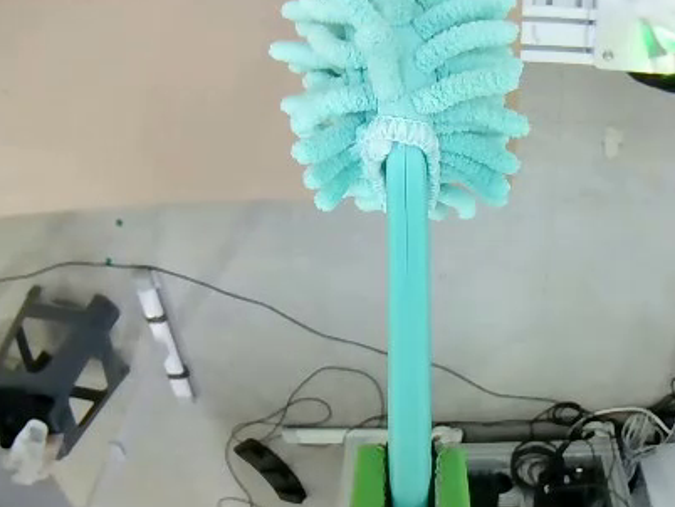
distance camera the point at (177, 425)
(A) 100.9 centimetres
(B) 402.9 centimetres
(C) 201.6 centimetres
(C) 201.6 centimetres
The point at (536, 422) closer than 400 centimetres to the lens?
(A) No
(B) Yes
(B) Yes
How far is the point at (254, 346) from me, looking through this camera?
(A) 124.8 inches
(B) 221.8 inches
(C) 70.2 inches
(C) 70.2 inches
